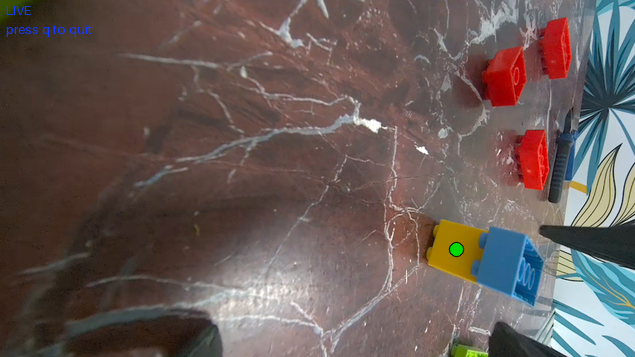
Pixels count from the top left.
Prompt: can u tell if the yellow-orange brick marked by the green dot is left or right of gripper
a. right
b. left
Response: a.

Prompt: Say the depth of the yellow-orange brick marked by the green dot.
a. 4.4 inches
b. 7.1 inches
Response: b.

